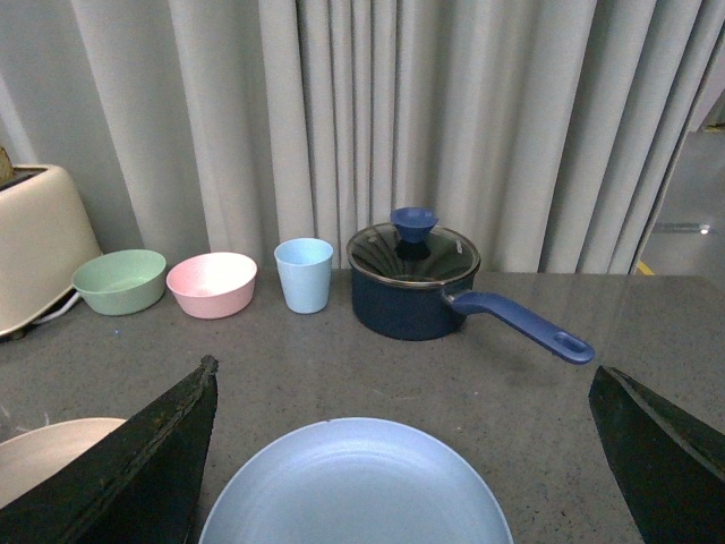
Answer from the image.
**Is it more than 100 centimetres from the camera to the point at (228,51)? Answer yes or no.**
no

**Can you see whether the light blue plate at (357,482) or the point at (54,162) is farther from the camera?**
the point at (54,162)

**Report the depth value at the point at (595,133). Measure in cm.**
58.4 centimetres

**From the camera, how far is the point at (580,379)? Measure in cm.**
49.9 centimetres

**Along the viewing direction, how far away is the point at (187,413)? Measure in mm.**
82 millimetres

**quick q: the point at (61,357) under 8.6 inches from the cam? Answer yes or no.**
no

